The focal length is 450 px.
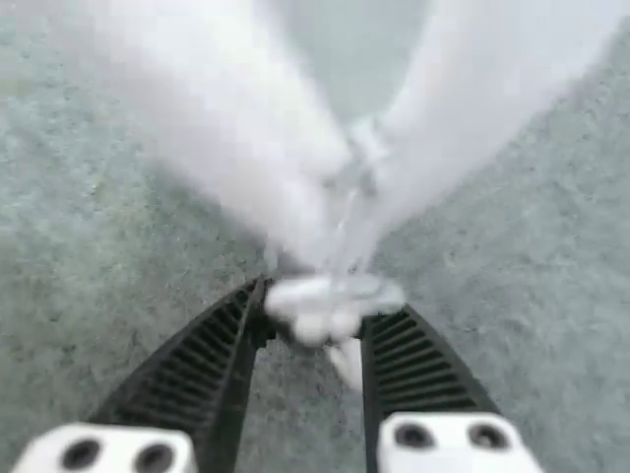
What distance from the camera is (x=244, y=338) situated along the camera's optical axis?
11.2 cm

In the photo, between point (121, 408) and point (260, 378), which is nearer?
point (121, 408)

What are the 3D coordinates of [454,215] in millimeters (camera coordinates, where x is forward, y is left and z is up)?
(231, -75, 8)

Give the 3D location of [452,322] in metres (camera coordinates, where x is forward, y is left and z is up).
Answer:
(0.215, -0.069, -0.044)

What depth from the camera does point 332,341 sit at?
0.117 m

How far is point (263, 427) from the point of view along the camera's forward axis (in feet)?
0.626

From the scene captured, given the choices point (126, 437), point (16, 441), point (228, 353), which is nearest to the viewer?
point (126, 437)

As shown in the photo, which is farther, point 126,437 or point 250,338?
point 250,338

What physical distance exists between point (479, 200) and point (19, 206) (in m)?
0.223

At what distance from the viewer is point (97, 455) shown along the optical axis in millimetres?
72

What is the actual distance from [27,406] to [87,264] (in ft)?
0.201

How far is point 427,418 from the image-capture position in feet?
0.263

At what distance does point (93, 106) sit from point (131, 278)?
8.8 cm

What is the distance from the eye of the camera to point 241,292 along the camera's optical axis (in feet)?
0.412

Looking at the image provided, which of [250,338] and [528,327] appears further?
[528,327]

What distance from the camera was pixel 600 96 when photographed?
265 mm

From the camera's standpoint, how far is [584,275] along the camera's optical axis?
231 mm

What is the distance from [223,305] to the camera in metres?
0.119

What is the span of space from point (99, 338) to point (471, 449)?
0.544 ft

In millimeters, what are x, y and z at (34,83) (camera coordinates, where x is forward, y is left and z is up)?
(220, 134, 72)

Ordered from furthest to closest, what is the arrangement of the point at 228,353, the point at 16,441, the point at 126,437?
the point at 16,441
the point at 228,353
the point at 126,437

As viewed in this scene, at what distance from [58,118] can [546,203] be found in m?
0.251

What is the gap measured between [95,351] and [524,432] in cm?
19.3
